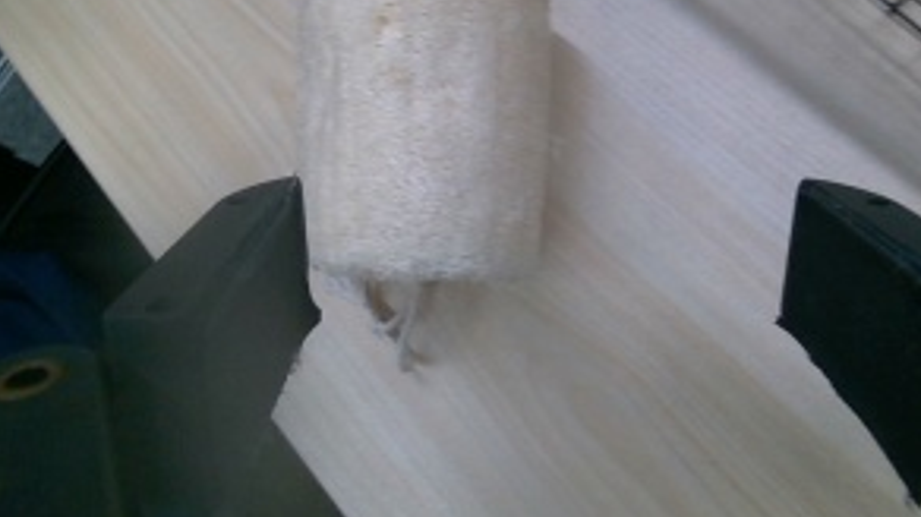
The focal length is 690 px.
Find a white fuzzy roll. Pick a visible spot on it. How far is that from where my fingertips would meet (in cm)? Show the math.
Where the fingertips would meet: pixel (538, 215), depth ≈ 11.2 cm
White fuzzy roll: pixel (427, 7), depth ≈ 15.1 cm
Forward = object depth - fingertip depth = 15.1 - 11.2 = 3.9 cm
Right of the fingertips ≈ -2.1 cm
Down from the fingertips ≈ -4.4 cm
Distance = sqrt(forward^2 + right^2 + down^2) = sqrt(3.9^2 + (-2.1)^2 + (-4.4)^2) = 6.2 cm
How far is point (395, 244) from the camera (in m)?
0.147
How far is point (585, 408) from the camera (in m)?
0.181
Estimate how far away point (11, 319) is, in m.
0.307
